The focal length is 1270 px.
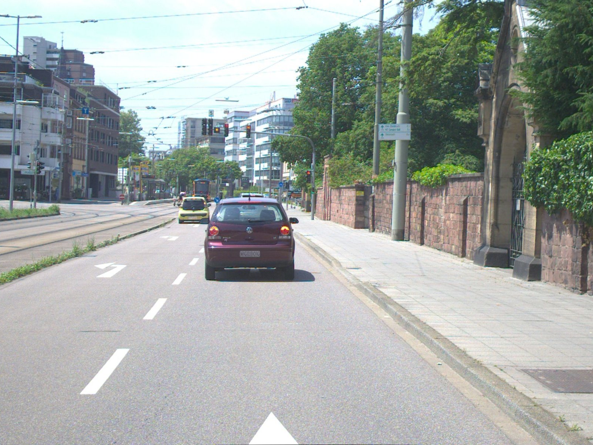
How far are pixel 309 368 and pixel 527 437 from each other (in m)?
3.37

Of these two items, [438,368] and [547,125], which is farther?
[547,125]

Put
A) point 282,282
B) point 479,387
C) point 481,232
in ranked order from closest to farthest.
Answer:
1. point 479,387
2. point 282,282
3. point 481,232

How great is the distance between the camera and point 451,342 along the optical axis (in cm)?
1228

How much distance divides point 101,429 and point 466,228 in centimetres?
2331

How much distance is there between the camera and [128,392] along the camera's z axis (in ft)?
32.3

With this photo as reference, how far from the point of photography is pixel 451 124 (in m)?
78.6

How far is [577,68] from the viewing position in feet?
63.8

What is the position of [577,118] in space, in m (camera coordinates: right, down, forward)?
(4.03, -1.48, 18.17)

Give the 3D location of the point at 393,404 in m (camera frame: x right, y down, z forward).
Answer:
(0.71, 1.32, 9.27)

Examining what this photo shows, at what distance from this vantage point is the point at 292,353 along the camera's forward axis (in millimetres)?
12158

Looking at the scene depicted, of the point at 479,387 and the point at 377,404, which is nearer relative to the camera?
the point at 377,404

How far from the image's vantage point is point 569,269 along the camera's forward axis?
2030cm

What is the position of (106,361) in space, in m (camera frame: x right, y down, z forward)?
(-1.72, 1.25, 11.53)

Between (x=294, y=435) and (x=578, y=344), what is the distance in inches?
196

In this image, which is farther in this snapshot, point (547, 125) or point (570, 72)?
point (547, 125)

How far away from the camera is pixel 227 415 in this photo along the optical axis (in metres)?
8.75

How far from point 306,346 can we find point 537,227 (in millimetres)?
10636

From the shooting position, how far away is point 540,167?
21.1 meters

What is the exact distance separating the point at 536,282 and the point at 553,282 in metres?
0.29

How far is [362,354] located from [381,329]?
214 cm

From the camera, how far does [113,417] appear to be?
8.62 meters

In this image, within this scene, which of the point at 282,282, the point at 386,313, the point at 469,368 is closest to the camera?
the point at 469,368
